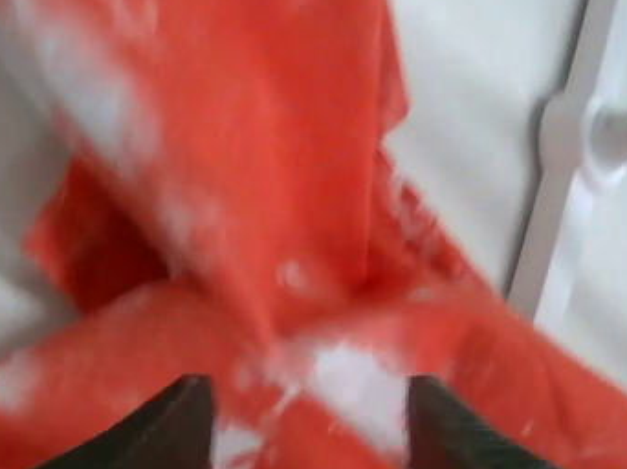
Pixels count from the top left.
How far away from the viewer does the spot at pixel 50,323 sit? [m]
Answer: ~0.235 metres.
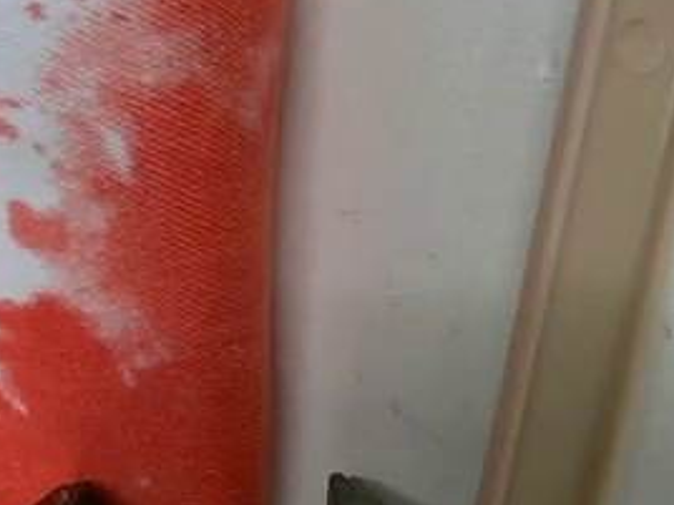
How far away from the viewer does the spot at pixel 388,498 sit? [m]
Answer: ~0.146 metres.
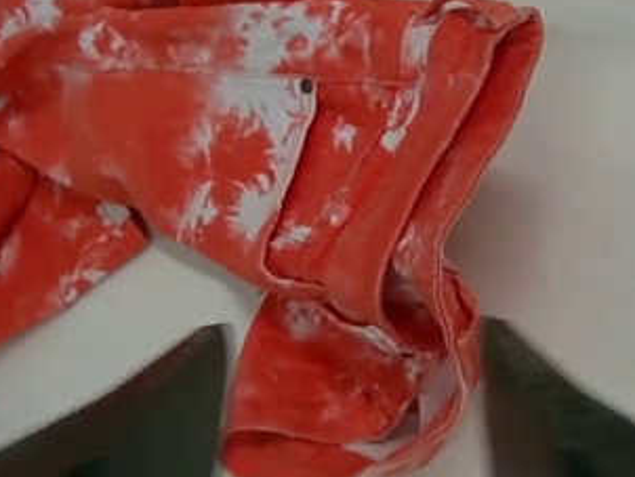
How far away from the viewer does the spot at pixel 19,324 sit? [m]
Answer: ~0.534 metres.
